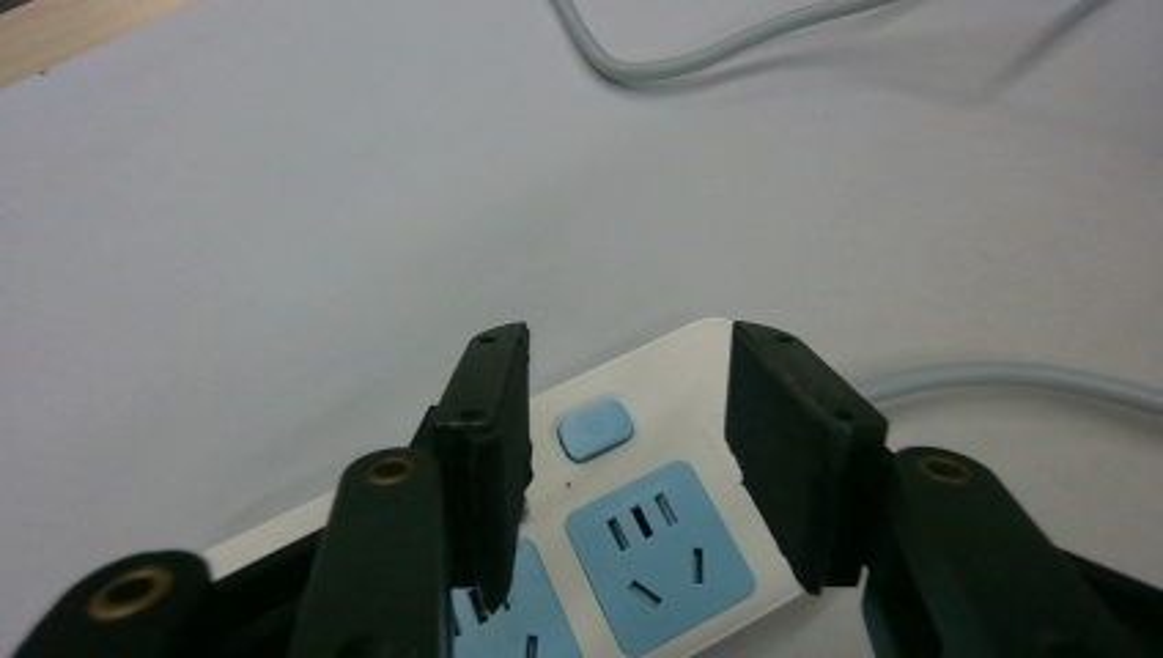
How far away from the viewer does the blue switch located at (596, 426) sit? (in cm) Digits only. 15.1
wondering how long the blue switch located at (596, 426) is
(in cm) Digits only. 1.9
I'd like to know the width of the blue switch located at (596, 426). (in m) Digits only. 0.012
